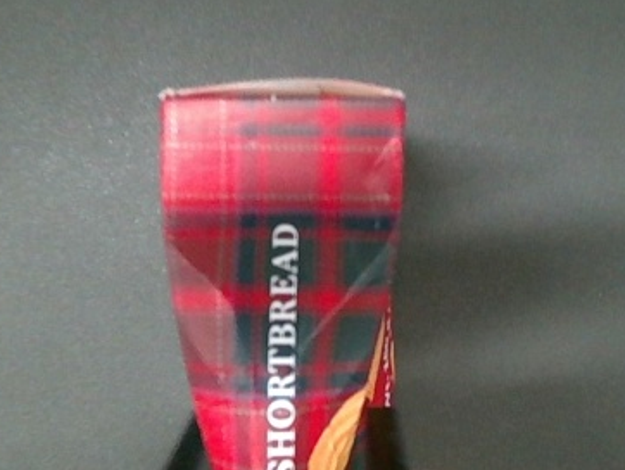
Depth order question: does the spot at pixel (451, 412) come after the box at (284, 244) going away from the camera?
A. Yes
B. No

A

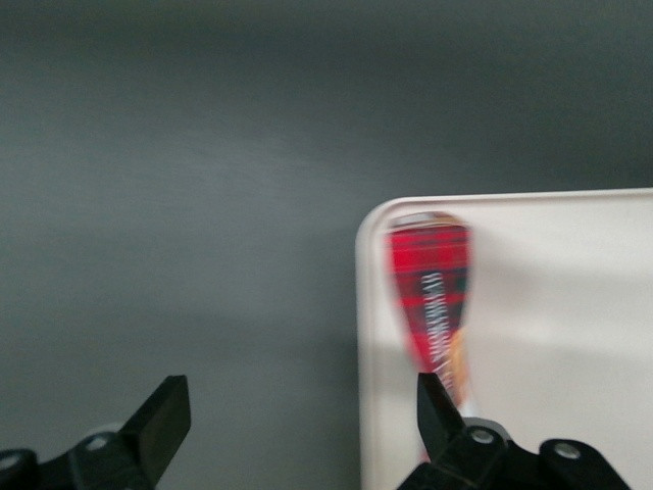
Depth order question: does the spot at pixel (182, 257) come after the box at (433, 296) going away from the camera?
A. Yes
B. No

A

